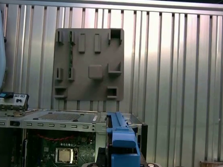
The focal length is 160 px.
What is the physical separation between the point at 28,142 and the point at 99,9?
1.409ft

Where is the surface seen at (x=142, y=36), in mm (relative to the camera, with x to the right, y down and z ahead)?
(95, -145, 491)

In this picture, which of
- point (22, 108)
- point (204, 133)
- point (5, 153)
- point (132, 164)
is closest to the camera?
point (132, 164)

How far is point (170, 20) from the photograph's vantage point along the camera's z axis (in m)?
0.497

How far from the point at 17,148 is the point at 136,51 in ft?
1.491

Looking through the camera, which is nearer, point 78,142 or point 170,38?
point 78,142

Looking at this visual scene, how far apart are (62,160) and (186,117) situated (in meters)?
0.392

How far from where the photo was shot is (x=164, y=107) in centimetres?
48.0

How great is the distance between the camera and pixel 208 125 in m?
0.480

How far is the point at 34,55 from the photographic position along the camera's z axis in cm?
47.8

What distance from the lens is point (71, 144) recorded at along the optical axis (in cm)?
44.3

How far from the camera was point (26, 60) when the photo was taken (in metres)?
0.476

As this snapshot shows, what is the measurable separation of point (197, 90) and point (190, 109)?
62mm

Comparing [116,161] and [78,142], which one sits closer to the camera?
[116,161]

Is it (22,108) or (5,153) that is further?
(5,153)

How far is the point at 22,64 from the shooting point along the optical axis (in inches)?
18.70

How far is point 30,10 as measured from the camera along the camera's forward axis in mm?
485

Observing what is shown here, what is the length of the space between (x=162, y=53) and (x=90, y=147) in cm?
35.3

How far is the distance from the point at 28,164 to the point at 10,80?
25.0 centimetres

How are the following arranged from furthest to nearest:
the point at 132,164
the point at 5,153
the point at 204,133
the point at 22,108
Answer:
the point at 204,133 → the point at 5,153 → the point at 22,108 → the point at 132,164

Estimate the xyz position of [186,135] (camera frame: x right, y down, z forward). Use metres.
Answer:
(0.231, 0.160, 0.476)

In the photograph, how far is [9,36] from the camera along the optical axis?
18.83 inches

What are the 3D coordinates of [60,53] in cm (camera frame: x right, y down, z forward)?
(-15.2, -9.1, 47.2)
